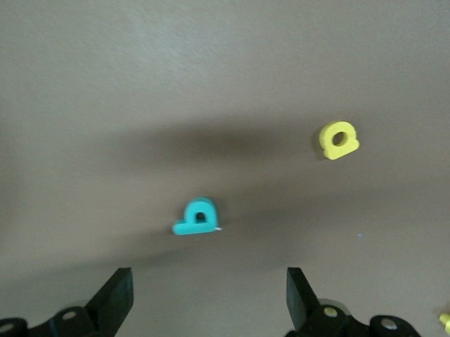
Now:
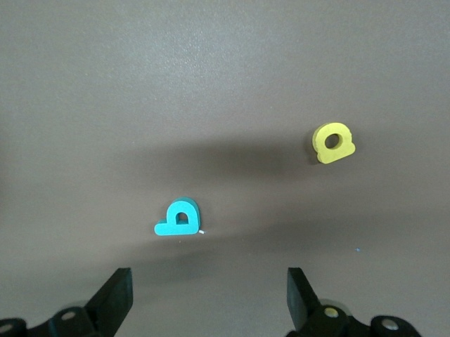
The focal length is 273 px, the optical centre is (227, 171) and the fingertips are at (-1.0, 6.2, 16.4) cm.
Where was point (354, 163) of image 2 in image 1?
[358, 157]
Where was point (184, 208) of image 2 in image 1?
[202, 207]
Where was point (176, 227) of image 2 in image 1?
[195, 226]
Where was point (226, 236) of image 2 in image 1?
[241, 231]
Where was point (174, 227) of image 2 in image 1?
[192, 226]
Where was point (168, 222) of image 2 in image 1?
[186, 221]
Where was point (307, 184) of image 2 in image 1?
[315, 178]
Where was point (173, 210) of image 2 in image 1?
[191, 210]
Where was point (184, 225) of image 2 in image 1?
[202, 224]
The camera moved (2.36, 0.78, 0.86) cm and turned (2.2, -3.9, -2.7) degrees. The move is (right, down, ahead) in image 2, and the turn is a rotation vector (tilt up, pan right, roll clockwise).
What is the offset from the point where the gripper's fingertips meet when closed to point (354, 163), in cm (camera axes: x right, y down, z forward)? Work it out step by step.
Same point in image 1: (358, 157)
Lens distortion: small
With the camera's turn undone = (358, 157) rotated by (-2.2, 3.9, 2.7) degrees = (382, 174)
Parallax in x = 382 - 354 = 28 px
Pixels from centre = 382 - 227 = 155 px
Depth = (focal length * move right - pixels from centre * move ahead) / parallax = (273 * 2.36 - 155 * 0.86) / 28 = (644.28 - 133.3) / 28 = 510.98 / 28 = 18.2 cm
Right of the camera = (x - centre x) * depth / focal length = (354 - 227) * 18.2 / 273 = 8.5 cm
Down from the camera = (y - centre y) * depth / focal length = (163 - 171) * 18.2 / 273 = -0.5 cm
From the fingertips = (right, down, depth) - fingertips = (8.5, -0.5, 18.2) - (-1.0, 6.2, 16.4) = (9.5, -6.7, 1.8) cm
Between the fingers? no
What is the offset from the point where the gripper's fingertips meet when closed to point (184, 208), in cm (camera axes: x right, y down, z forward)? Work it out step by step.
Same point in image 1: (202, 207)
Lens distortion: small
With the camera's turn undone = (202, 207) rotated by (-2.2, 3.9, 2.7) degrees = (219, 217)
Parallax in x = 219 - 184 = 35 px
Pixels from centre = 219 - 227 = -8 px
Depth = (focal length * move right - pixels from centre * move ahead) / parallax = (273 * 2.36 - (-8) * 0.86) / 35 = (644.28 - (-6.88)) / 35 = 651.16 / 35 = 18.6 cm
Right of the camera = (x - centre x) * depth / focal length = (184 - 227) * 18.6 / 273 = -2.9 cm
Down from the camera = (y - centre y) * depth / focal length = (208 - 171) * 18.6 / 273 = 2.5 cm
From the fingertips = (right, down, depth) - fingertips = (-2.9, 2.5, 18.6) - (-1.0, 6.2, 16.4) = (-1.9, -3.7, 2.2) cm
Between the fingers? no
